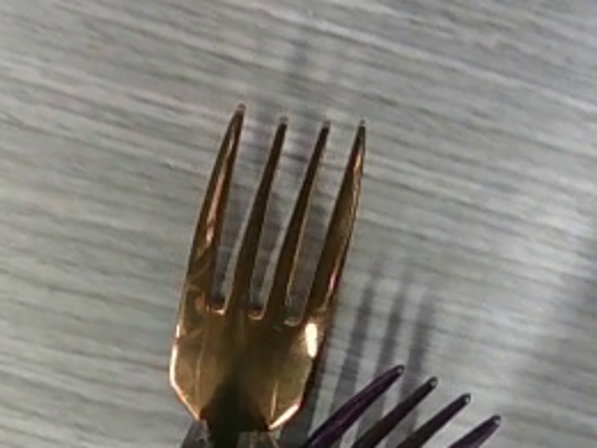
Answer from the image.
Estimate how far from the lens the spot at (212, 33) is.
It's roughly 0.129 meters from the lens.
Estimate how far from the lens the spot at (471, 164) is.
It's roughly 0.136 meters from the lens.
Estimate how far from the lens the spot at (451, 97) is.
It's roughly 0.132 meters from the lens.
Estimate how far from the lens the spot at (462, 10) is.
It's roughly 0.129 meters from the lens.
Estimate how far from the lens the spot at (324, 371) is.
It's roughly 0.146 meters from the lens.
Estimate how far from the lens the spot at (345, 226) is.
It's roughly 0.135 meters from the lens.
